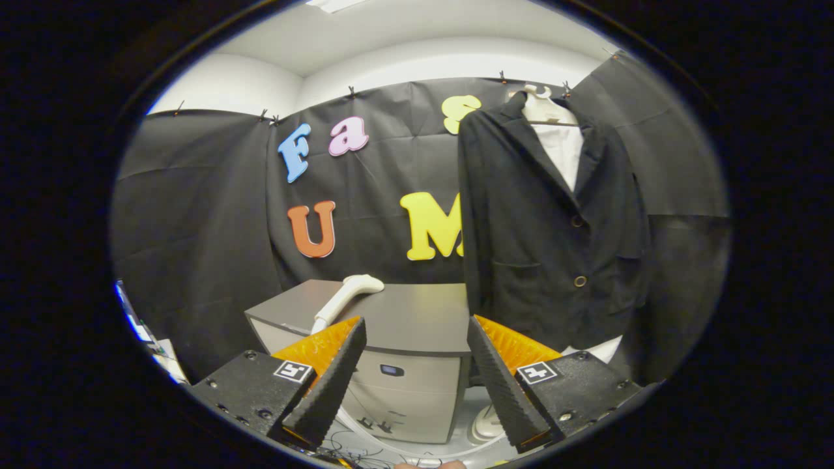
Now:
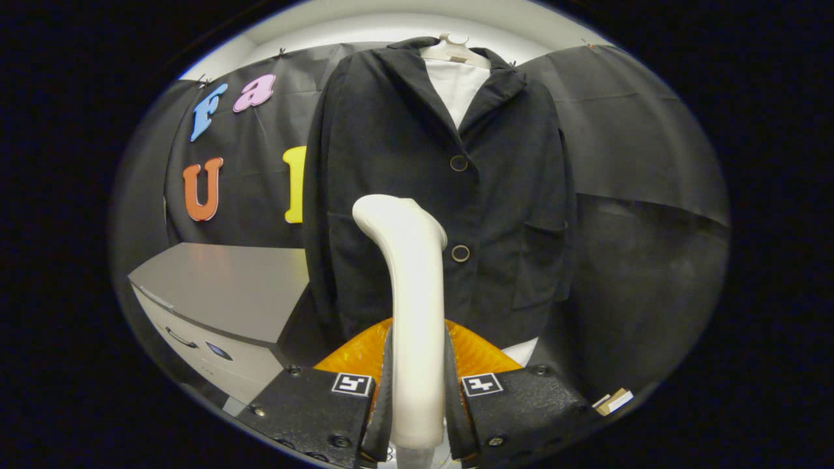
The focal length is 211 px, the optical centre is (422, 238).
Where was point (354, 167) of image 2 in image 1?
[513, 230]
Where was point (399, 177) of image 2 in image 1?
[542, 235]
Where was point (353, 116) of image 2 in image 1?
[505, 189]
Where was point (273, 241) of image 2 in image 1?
[399, 275]
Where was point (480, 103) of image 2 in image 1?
[584, 171]
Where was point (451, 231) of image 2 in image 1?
[575, 268]
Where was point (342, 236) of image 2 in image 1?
[509, 278]
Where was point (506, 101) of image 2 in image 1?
[599, 163]
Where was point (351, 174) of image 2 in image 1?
[512, 235]
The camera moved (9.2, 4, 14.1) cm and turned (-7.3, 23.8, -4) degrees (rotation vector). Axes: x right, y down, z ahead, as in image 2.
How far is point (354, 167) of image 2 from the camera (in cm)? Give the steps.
In image 1: (513, 230)
Lens distortion: too large to triangulate
Estimated depth ≈ 22.3 cm
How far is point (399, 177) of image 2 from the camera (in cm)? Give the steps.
In image 1: (542, 235)
Lens distortion: too large to triangulate
Estimated depth ≈ 23.4 cm
